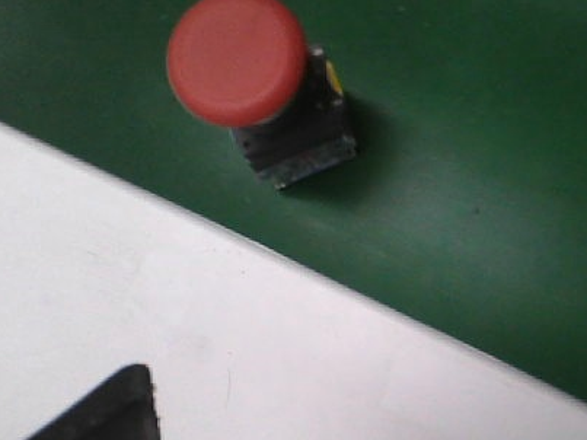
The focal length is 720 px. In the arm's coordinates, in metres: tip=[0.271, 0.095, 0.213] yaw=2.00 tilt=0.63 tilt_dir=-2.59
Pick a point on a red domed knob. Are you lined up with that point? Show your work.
Red domed knob: pixel (236, 50)
Where the gripper would land, going straight down: (442, 410)
Gap right in the picture ≈ -0.047 m
Gap up in the picture ≈ 0.094 m
Picture right, in the arm's axes = (cos(yaw), sin(yaw)) = (cos(2.00), sin(2.00)) = (-0.416, 0.909)
Picture up, in the arm's axes = (-sin(yaw), cos(yaw)) = (-0.909, -0.416)
Move = gap right × picture right + gap up × picture up = -0.047 × (-0.416, 0.909) + 0.094 × (-0.909, -0.416) = (-0.066, -0.082) m
New position = tip + move = (0.271, 0.095) + (-0.066, -0.082) = (0.205, 0.013) m
Length of the move = √((-0.066)² + (-0.082)²) = 0.105 m
Lined up (within 0.02 m)? 0.105 ≥ 0.02, so no
